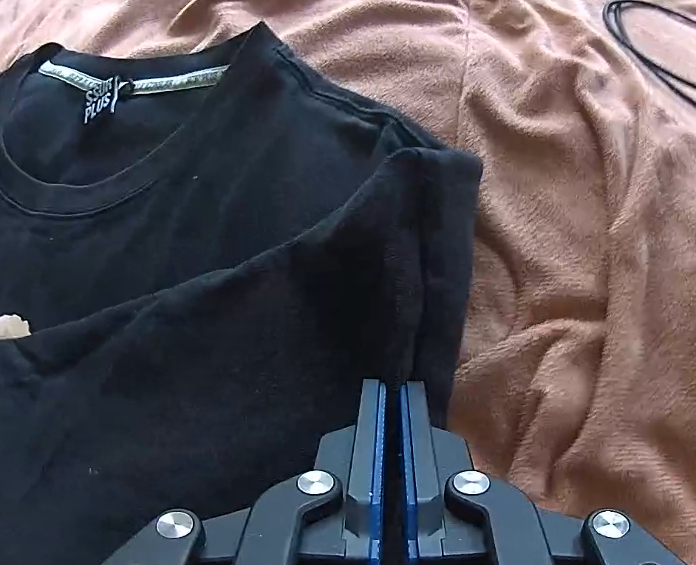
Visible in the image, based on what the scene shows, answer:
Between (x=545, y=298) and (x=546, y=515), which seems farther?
(x=545, y=298)

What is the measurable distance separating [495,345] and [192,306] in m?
0.12

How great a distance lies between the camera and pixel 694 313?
16.3 centimetres

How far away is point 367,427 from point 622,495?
0.12m

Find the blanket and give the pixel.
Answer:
[654,261]

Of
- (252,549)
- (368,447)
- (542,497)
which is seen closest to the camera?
(252,549)

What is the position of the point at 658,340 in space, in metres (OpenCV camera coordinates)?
(0.129, 0.024, 0.164)

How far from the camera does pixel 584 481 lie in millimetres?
151

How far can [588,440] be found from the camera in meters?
0.16

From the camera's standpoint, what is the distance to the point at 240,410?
0.18 metres

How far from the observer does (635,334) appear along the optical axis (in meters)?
0.17

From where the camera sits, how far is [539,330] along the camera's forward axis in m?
0.18

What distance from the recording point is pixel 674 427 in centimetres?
14.6

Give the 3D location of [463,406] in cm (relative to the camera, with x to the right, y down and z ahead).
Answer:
(4.4, 4.8, 17.4)

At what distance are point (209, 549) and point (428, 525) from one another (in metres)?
0.04

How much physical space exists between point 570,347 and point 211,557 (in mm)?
157

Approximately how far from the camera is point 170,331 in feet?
0.61

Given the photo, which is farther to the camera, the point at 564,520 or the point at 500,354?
the point at 500,354
